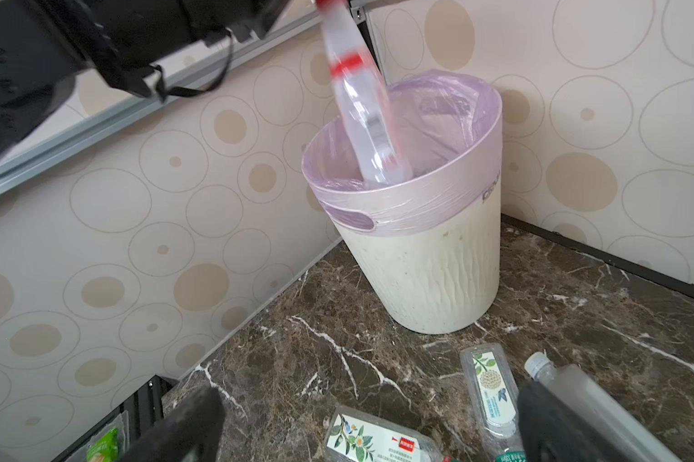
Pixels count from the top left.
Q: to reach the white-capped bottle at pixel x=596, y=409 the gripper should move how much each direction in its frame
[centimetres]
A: right: 24.3 cm; down: 22.2 cm; forward: 14.3 cm
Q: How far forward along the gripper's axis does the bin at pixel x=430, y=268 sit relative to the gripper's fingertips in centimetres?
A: around 25.6 cm
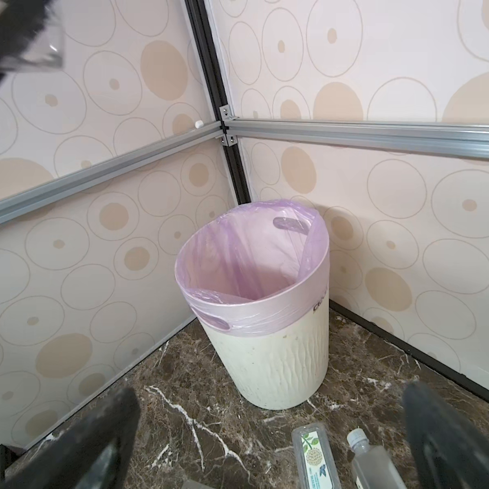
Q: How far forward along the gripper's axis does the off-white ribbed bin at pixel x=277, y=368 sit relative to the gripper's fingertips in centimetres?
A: around 25.0 cm
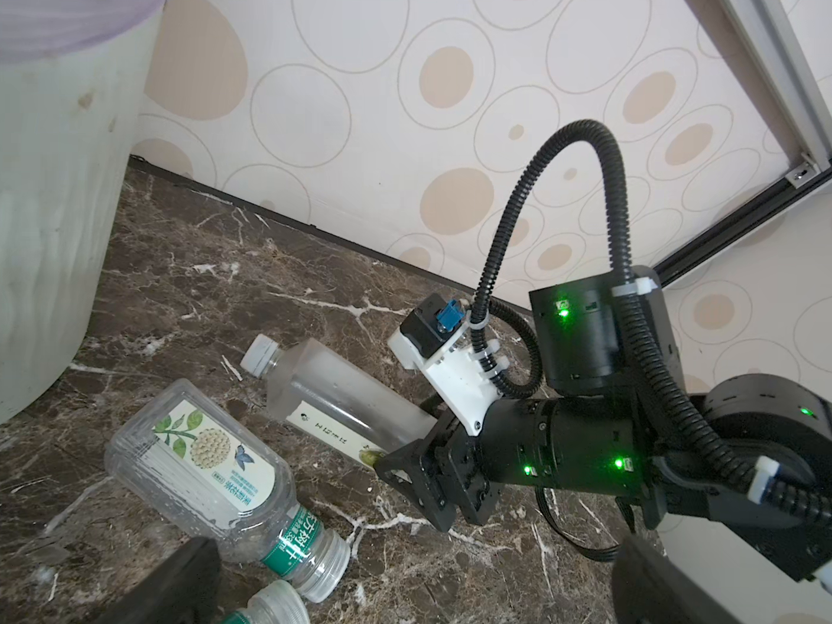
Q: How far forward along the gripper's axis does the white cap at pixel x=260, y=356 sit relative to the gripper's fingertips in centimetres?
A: around 20.8 cm
